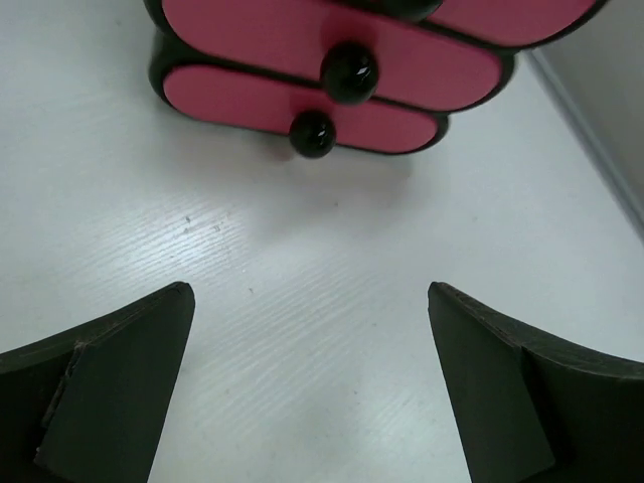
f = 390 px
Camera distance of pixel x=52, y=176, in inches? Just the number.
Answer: 8.9
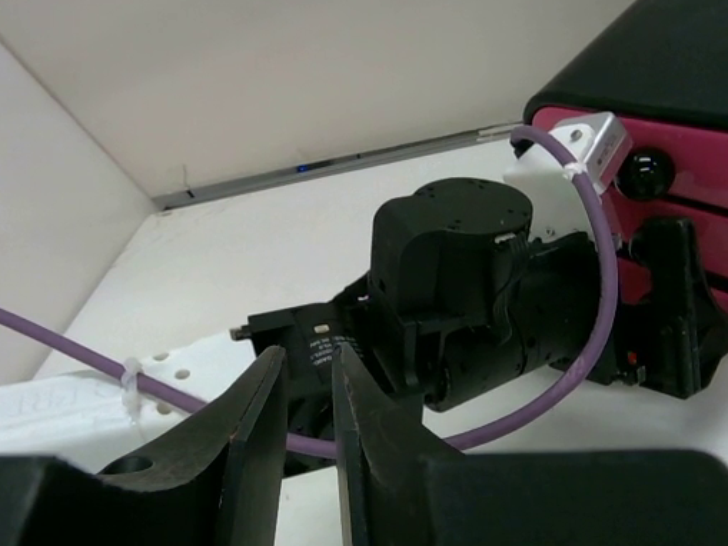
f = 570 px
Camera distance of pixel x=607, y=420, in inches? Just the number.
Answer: 15.3
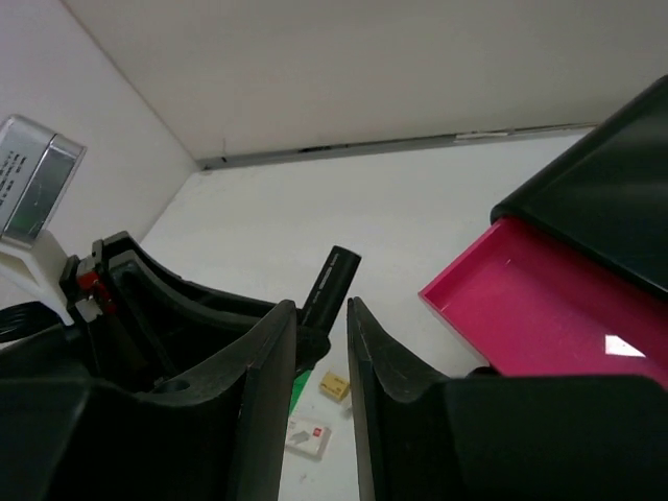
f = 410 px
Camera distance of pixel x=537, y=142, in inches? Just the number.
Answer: 23.4
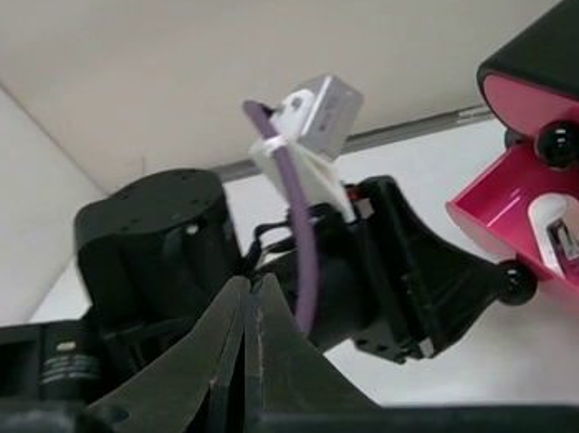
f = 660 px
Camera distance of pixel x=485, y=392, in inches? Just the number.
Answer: 18.6
